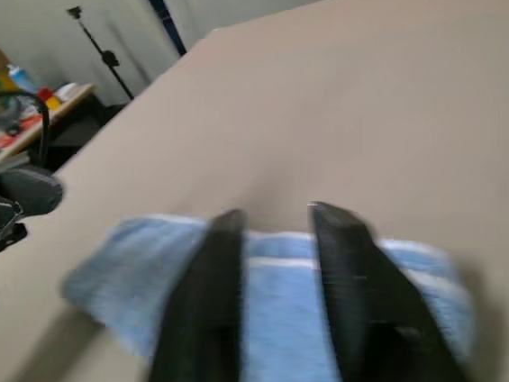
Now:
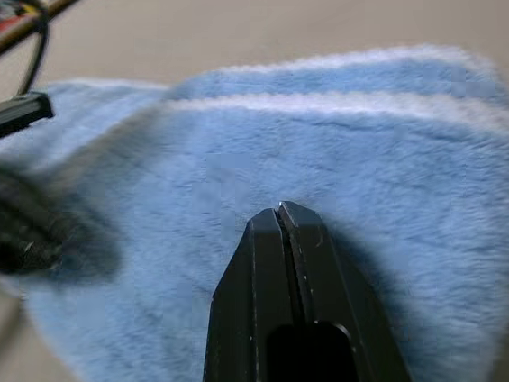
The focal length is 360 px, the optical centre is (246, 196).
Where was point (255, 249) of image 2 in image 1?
on the gripper
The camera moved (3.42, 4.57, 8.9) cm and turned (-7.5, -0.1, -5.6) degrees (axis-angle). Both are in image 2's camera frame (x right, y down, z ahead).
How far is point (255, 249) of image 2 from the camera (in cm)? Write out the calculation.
Match in image 1: it moves with the camera, so can't triangulate
Estimated depth ~ 7.3 cm
